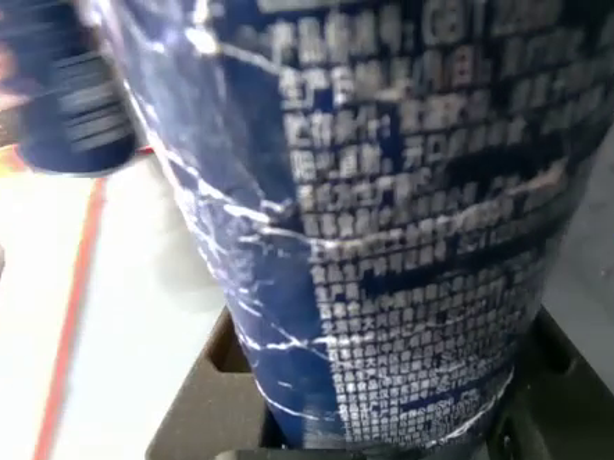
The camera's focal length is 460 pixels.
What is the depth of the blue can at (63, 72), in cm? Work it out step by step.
Physical size ≈ 4.7 cm
Edges: (0, 105), (99, 55)
Size in the image = √((99 - 0)² + (105 - 55)²) = 111 px
Depth = focal length · physical size / size in the image = 460 · 4.7 / 111 = 19.5 cm
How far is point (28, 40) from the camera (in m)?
0.183
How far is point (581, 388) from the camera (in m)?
0.080
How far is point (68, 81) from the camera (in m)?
0.196
